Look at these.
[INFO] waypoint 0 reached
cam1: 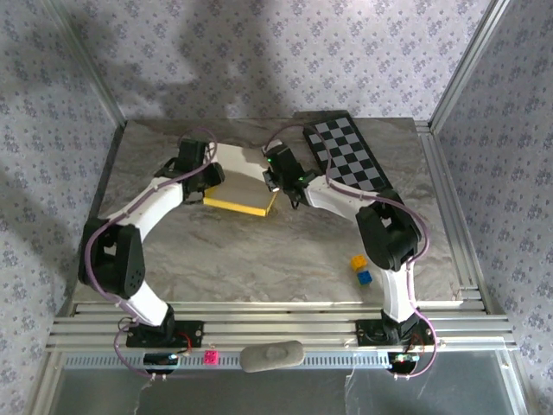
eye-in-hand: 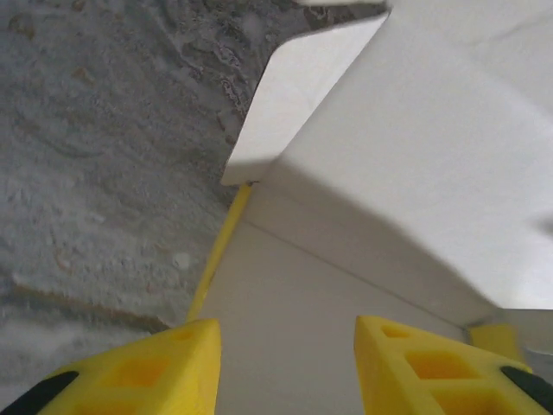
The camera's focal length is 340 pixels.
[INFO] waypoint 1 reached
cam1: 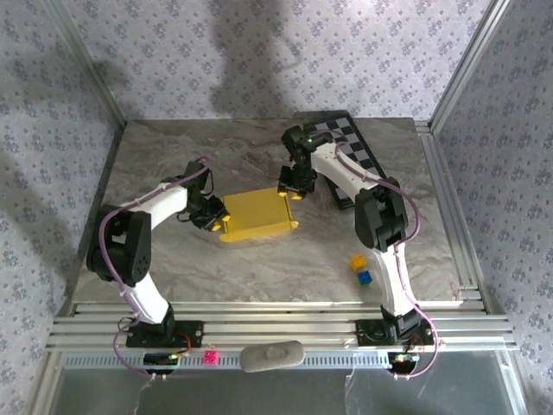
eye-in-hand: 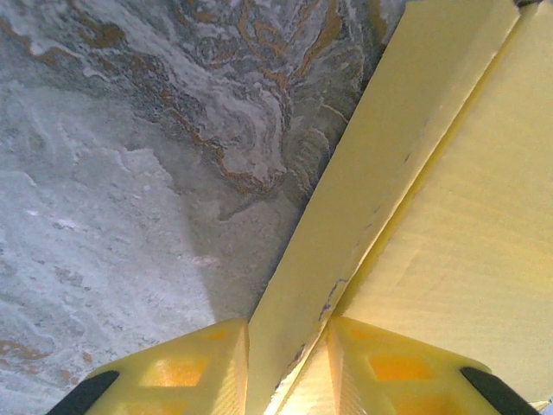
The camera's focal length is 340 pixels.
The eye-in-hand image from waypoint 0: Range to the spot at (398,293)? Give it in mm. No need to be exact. 237 millimetres.
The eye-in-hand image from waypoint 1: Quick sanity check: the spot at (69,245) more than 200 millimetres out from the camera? No.
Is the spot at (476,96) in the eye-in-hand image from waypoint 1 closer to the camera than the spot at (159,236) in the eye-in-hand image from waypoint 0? Yes.
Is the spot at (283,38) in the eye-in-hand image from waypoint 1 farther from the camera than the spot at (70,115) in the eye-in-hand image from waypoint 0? No.
